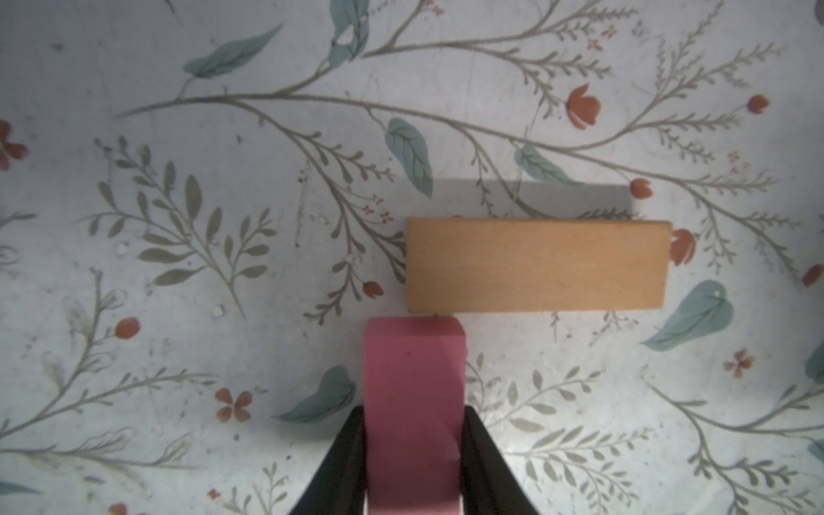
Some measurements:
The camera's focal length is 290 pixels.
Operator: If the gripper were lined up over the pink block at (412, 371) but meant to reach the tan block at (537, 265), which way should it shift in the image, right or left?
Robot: right
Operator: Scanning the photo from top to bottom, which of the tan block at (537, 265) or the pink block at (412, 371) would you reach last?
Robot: the pink block
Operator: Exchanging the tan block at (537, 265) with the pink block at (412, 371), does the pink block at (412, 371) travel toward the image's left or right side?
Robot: right
